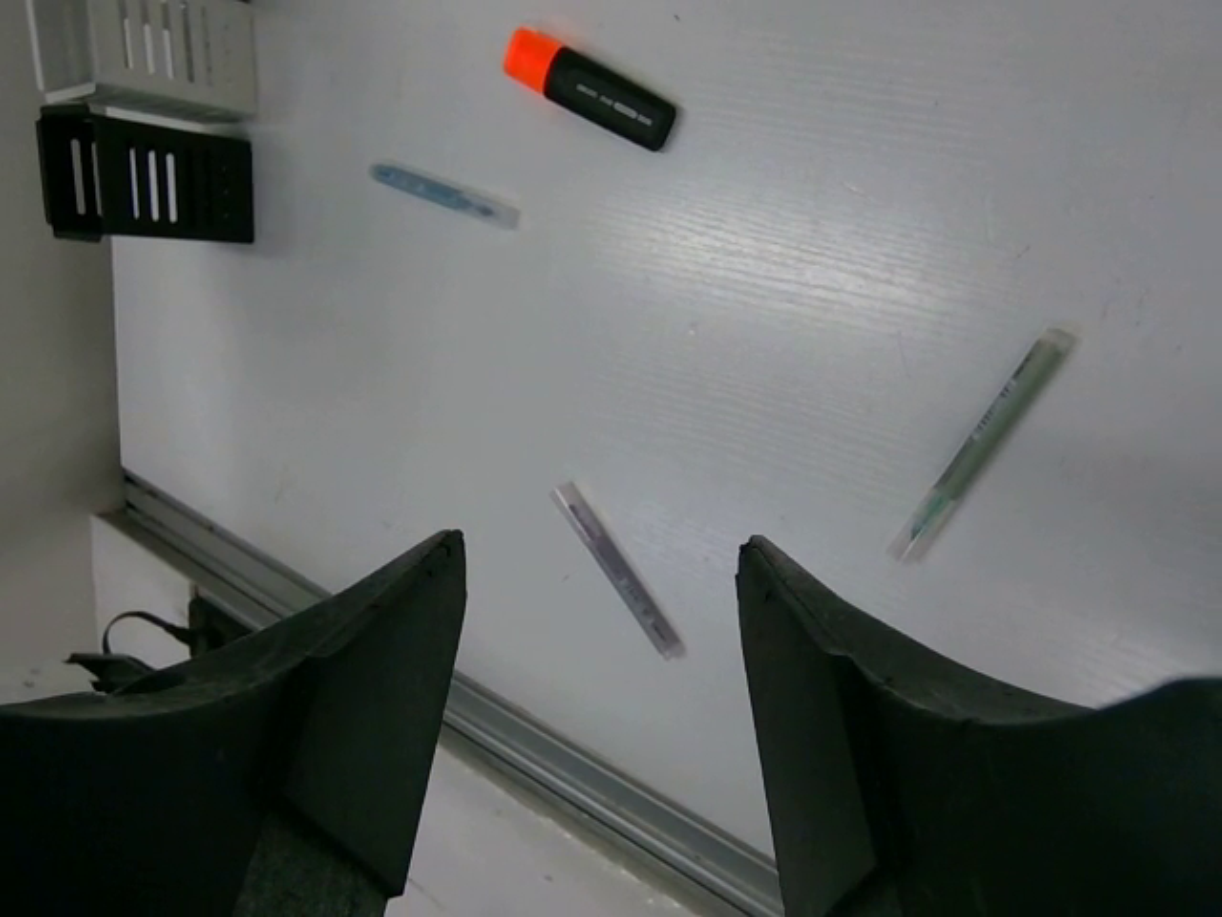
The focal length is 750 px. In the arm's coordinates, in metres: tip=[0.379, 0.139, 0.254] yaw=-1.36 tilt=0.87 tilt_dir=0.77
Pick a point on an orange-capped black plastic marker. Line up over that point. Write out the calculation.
Orange-capped black plastic marker: pixel (579, 85)
Spot straight below the gripper: (892, 423)
Error right in the image ~ -0.159 m
Error up in the image ~ 0.166 m
Image right, in the arm's axes = (cos(yaw), sin(yaw)) = (cos(-1.36), sin(-1.36)) = (0.209, -0.978)
Image up, in the arm's axes = (-sin(yaw), cos(yaw)) = (0.978, 0.209)
Move = error right * image right + error up * image up = -0.159 * (0.209, -0.978) + 0.166 * (0.978, 0.209) = (0.129, 0.190) m
Target = tip + move = (0.379, 0.139) + (0.129, 0.190) = (0.508, 0.329) m
Length of the move = sqrt(0.129**2 + 0.190**2) = 0.230 m
Lined up already (within 0.02 m)? 0.230 >= 0.02, so no
